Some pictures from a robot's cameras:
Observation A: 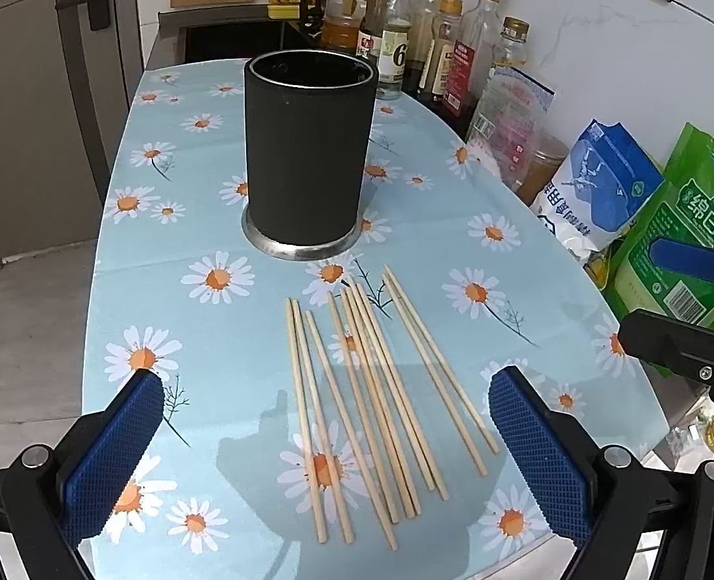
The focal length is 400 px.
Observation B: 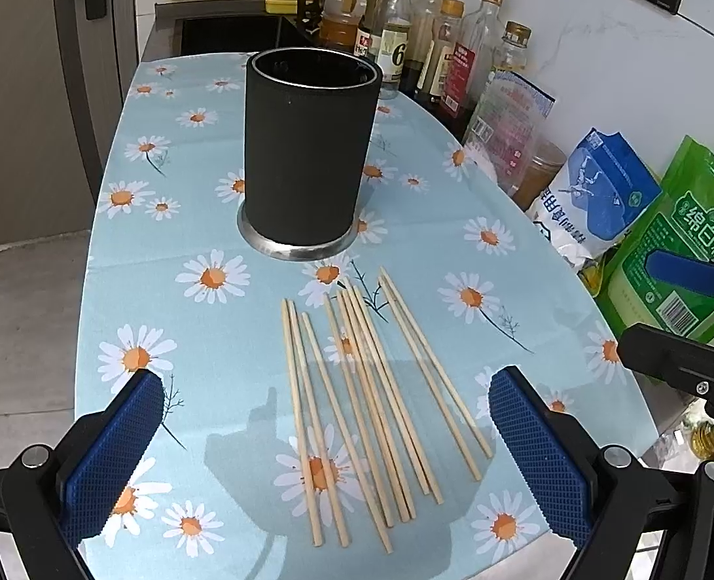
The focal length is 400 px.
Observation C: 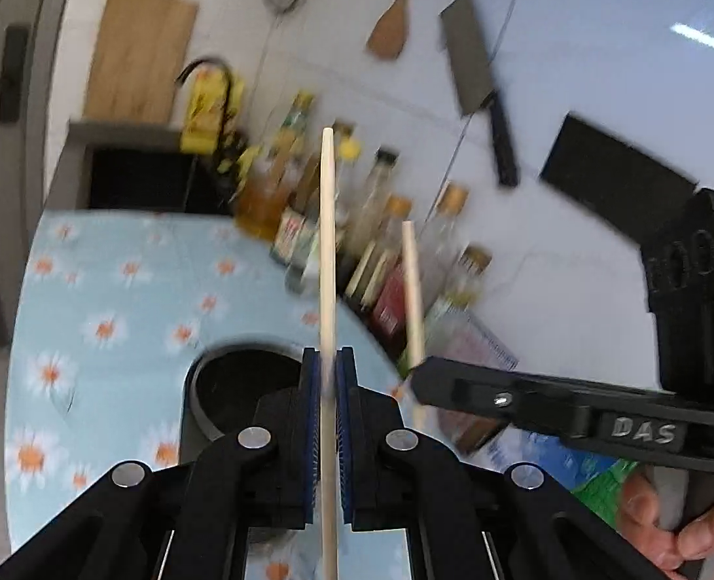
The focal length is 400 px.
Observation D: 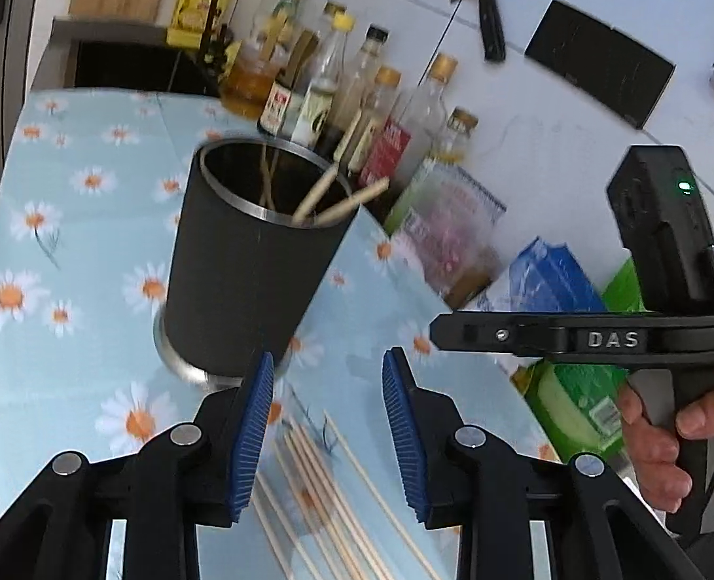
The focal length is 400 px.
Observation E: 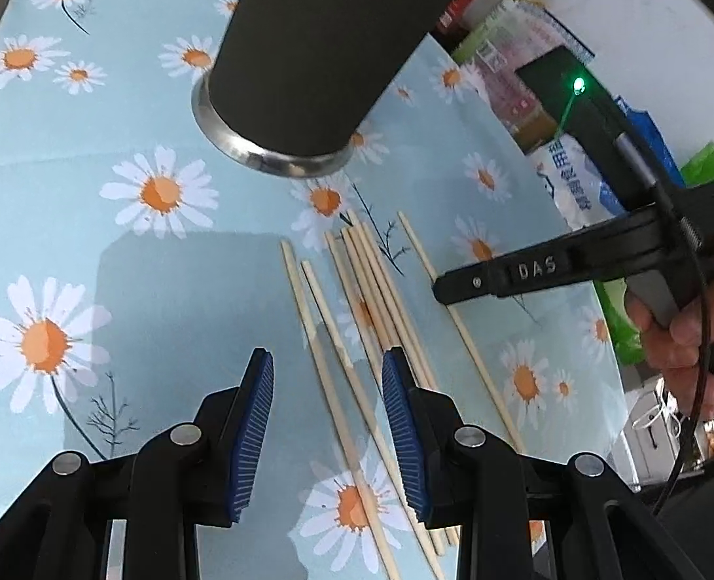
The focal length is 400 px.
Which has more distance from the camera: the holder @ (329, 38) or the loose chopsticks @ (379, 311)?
the loose chopsticks

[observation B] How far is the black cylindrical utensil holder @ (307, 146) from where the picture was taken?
0.281 m

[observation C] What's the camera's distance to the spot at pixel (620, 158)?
0.336 m

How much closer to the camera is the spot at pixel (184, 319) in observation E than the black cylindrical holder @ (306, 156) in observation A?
0.121 m

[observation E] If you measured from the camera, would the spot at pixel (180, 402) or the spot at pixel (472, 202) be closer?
the spot at pixel (180, 402)

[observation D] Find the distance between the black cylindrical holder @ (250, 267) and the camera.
0.218 m

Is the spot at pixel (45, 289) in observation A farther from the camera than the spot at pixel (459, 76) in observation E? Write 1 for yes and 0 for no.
1

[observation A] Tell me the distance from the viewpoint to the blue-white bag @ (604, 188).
0.342 m

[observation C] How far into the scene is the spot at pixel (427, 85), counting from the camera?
0.546 m

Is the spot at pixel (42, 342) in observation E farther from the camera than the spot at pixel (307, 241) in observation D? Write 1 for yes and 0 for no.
0

